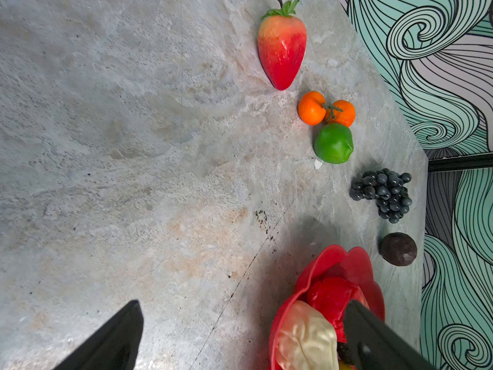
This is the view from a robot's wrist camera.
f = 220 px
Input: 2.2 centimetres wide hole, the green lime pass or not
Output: no
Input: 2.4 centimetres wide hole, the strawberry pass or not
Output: no
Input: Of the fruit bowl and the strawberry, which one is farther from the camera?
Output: the fruit bowl
